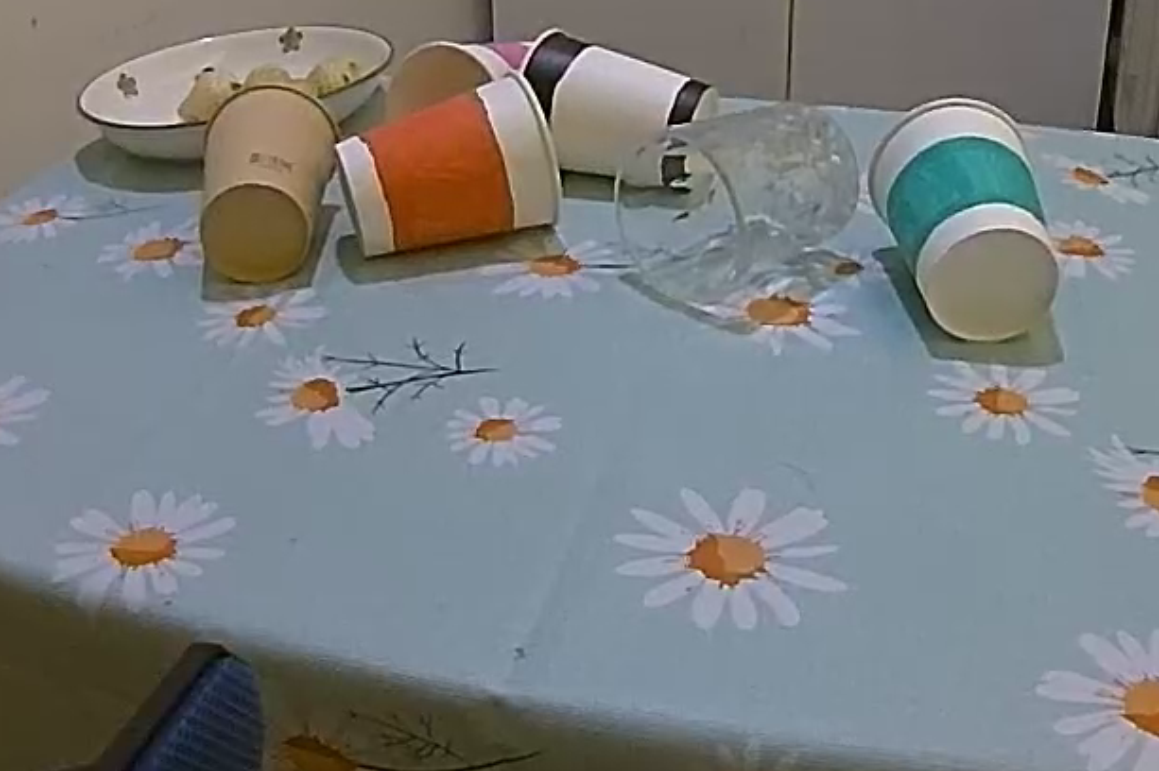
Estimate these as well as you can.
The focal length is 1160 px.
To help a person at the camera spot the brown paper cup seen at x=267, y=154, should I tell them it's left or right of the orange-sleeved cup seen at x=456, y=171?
left
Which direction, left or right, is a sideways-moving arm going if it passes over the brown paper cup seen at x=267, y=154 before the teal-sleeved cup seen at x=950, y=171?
right
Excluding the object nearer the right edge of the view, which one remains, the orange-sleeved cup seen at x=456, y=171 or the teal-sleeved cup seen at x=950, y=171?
the orange-sleeved cup
